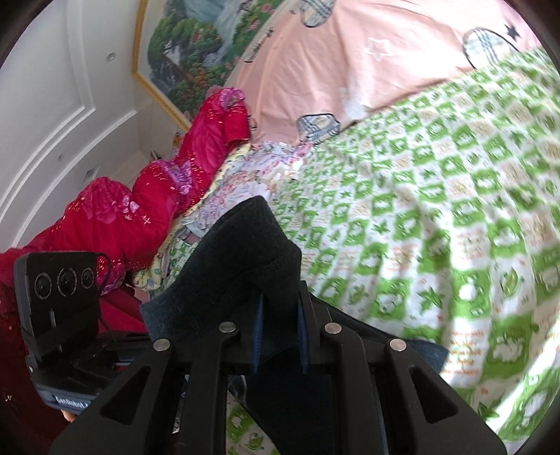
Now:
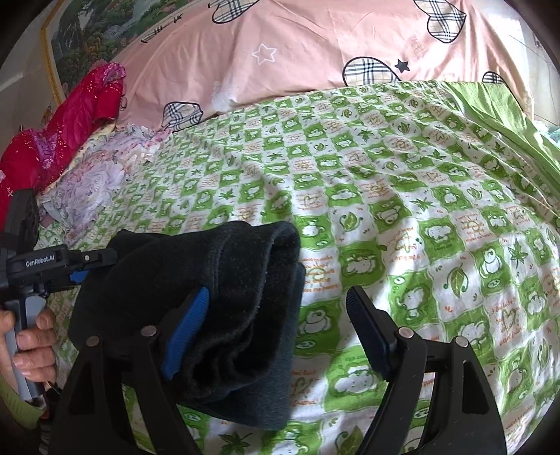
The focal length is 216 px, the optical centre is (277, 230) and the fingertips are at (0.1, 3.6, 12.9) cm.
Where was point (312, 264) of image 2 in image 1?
[461, 340]
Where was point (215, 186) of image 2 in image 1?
[367, 215]
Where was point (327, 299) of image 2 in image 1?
[461, 386]
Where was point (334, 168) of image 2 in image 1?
[494, 191]
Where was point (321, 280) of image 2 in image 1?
[464, 362]
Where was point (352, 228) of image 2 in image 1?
[512, 294]
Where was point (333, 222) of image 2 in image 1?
[493, 282]
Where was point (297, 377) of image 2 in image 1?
out of view
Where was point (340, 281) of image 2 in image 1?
[482, 367]
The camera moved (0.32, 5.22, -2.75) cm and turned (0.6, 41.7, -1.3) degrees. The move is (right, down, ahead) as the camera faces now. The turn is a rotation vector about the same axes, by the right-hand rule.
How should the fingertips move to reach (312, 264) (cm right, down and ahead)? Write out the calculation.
In image 1: (461, 340)
Lens distortion: too large to triangulate
Depth by eye ~ 18.4 cm
Right of the camera = (x - centre x) * depth / focal length = (312 - 277) * 18.4 / 216 = 3.0 cm
Down from the camera = (y - centre y) * depth / focal length = (264 - 230) * 18.4 / 216 = 2.9 cm
From the fingertips = (right, down, depth) - fingertips = (3.0, 2.9, 18.4) - (0.1, 3.6, 12.9) = (2.9, -0.7, 5.5) cm
Between the fingers? no
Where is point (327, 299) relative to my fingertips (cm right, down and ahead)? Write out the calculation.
In image 1: (461, 386)
Lens distortion: too large to triangulate
Depth by eye ~ 15.8 cm
Right of the camera ~ 3.9 cm
Down from the camera ~ 5.3 cm
From the fingertips = (right, down, depth) - fingertips = (3.9, 5.3, 15.8) - (0.1, 3.6, 12.9) = (3.8, 1.7, 2.9) cm
Between the fingers? no
